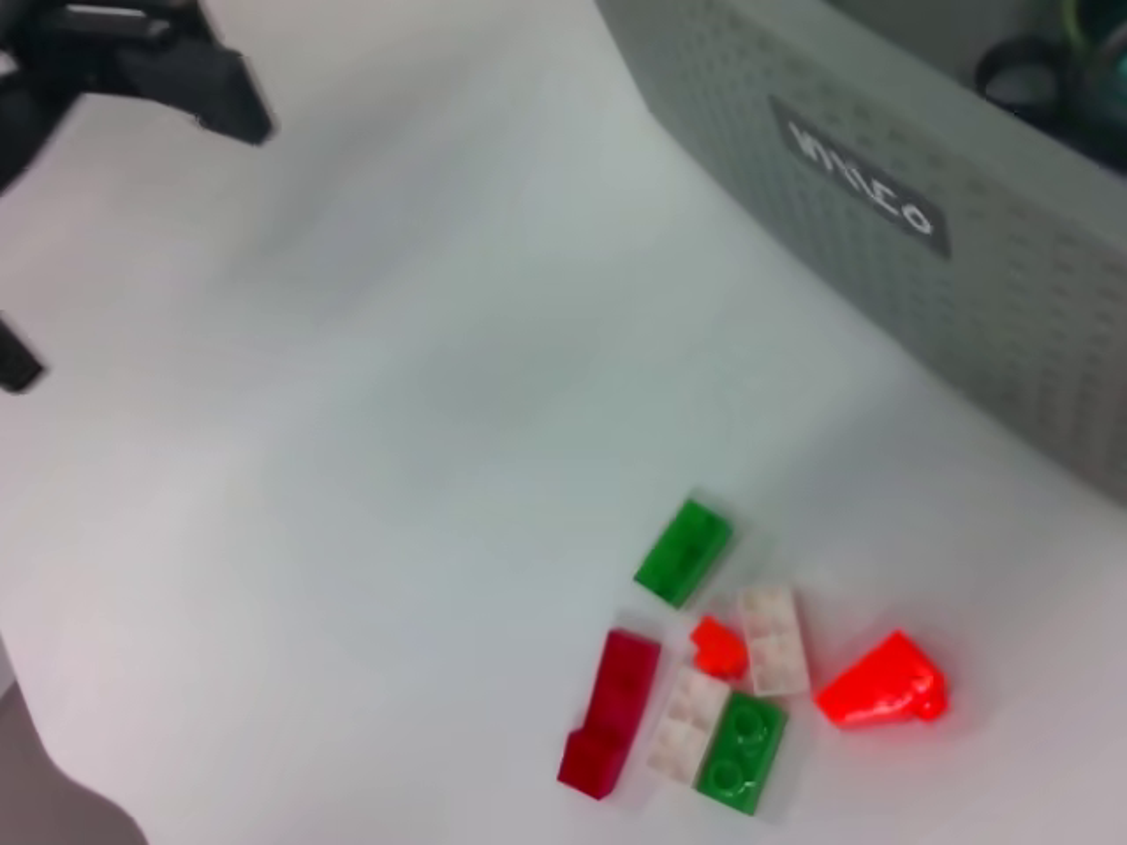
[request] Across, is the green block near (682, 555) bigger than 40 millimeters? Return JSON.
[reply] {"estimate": false}
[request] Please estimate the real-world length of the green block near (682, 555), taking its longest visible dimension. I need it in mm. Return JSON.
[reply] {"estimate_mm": 30}
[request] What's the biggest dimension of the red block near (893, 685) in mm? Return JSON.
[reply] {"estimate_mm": 29}
